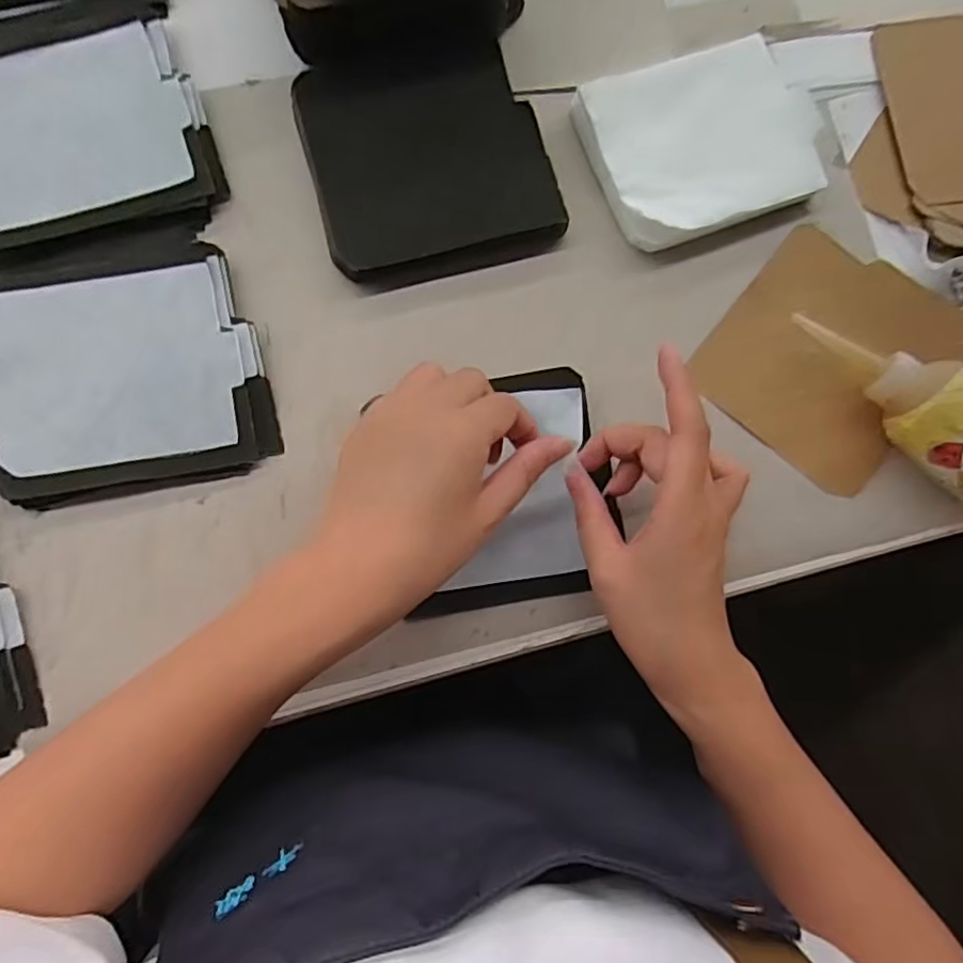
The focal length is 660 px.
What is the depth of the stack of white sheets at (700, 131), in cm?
40.7
